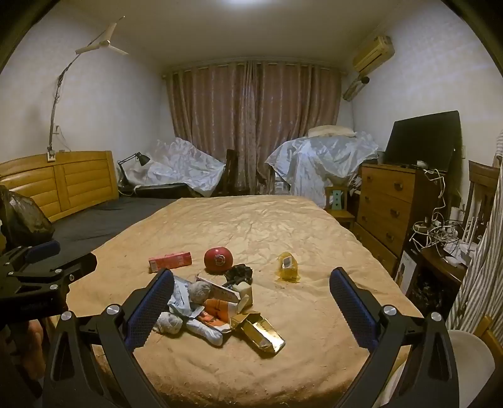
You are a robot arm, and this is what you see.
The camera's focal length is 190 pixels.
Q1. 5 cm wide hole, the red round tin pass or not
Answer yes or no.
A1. No

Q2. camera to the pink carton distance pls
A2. 50.4 cm

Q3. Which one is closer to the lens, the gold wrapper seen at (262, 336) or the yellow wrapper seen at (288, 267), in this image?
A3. The gold wrapper

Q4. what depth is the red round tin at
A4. 48.4 cm

